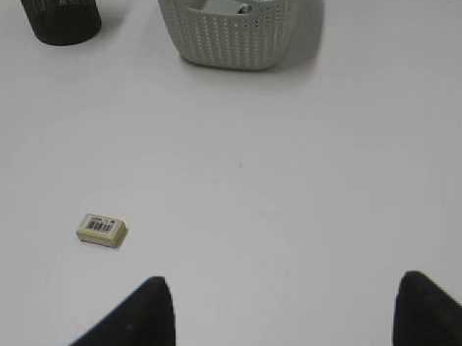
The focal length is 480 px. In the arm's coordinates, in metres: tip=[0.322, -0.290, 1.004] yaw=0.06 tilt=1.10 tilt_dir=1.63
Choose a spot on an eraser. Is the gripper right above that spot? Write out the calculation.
Eraser: at (101, 229)
Going straight down, the gripper lands: below the picture
Offset right in the picture ≈ -0.146 m
Offset up in the picture ≈ 0.179 m
Picture right, in the arm's axes = (cos(yaw), sin(yaw)) = (cos(0.06), sin(0.06)) = (0.998, 0.060)
Picture up, in the arm's axes = (-sin(yaw), cos(yaw)) = (-0.060, 0.998)
Move = offset right * picture right + offset up * picture up = -0.146 * (0.998, 0.060) + 0.179 * (-0.060, 0.998) = (-0.156, 0.170) m
New position = tip + move = (0.322, -0.290) + (-0.156, 0.170) = (0.166, -0.120) m
Distance to move = sqrt((-0.156)^2 + 0.170^2) = 0.231 m
Lined up (within 0.02 m)? 0.231 >= 0.02, so no
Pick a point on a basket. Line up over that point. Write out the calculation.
Basket: at (236, 39)
Going straight down, the gripper lands: below the picture
Offset right in the picture ≈ -0.044 m
Offset up in the picture ≈ 0.394 m
Picture right, in the arm's axes = (cos(yaw), sin(yaw)) = (cos(0.06), sin(0.06)) = (0.998, 0.060)
Picture up, in the arm's axes = (-sin(yaw), cos(yaw)) = (-0.060, 0.998)
Move = offset right * picture right + offset up * picture up = -0.044 * (0.998, 0.060) + 0.394 * (-0.060, 0.998) = (-0.068, 0.391) m
New position = tip + move = (0.322, -0.290) + (-0.068, 0.391) = (0.254, 0.101) m
Distance to move = sqrt((-0.068)^2 + 0.391^2) = 0.397 m
Already lined up (within 0.02 m)? 0.397 >= 0.02, so no
